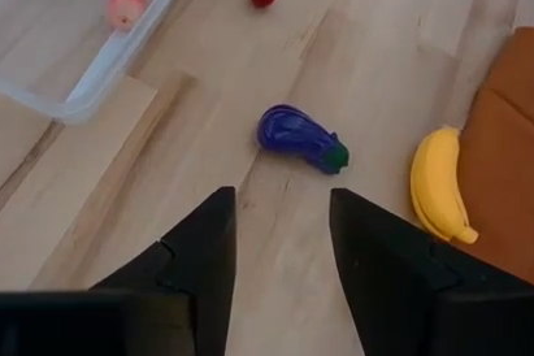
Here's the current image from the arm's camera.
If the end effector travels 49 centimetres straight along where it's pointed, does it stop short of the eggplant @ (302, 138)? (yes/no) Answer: no
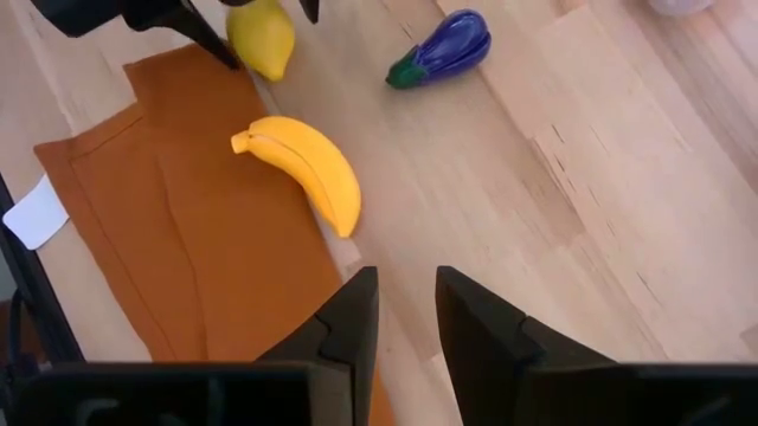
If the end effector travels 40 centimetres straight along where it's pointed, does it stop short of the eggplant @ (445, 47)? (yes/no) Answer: no
